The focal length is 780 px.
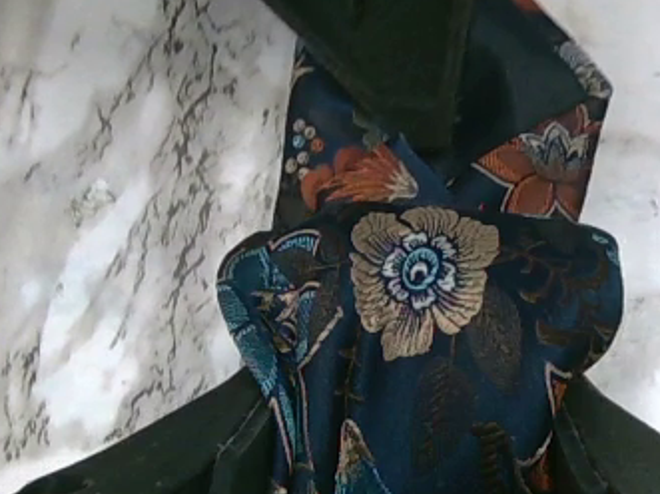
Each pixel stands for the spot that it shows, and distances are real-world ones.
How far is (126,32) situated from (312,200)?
66 millimetres

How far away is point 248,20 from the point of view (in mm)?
198

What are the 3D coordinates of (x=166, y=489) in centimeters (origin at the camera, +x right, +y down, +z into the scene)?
(-1.5, 2.3, 7.6)

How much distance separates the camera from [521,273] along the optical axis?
113 millimetres

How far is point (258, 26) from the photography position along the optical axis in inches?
7.80

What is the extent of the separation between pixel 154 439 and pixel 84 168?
0.109 meters

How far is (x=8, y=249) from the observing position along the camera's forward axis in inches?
7.29

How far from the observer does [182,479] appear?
0.260 feet

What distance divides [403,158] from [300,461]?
0.082m

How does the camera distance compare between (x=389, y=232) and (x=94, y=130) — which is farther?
(x=94, y=130)

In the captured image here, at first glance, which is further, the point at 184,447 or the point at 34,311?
the point at 34,311

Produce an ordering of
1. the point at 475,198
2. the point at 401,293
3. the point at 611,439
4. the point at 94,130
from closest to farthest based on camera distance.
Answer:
the point at 611,439
the point at 401,293
the point at 475,198
the point at 94,130

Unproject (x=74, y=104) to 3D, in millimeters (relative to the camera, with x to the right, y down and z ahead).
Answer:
(-59, -33, 193)

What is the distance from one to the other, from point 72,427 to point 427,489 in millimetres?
97

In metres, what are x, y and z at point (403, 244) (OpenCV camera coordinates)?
(0.011, 0.000, 0.116)

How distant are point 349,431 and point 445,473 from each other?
0.048 ft

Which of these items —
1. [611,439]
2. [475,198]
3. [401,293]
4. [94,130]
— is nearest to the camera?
[611,439]

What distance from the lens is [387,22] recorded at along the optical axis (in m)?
0.163

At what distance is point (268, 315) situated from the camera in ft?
0.380

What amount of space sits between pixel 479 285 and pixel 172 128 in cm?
10.4

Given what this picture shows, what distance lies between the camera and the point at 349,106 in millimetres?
176

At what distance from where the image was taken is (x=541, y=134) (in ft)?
0.566
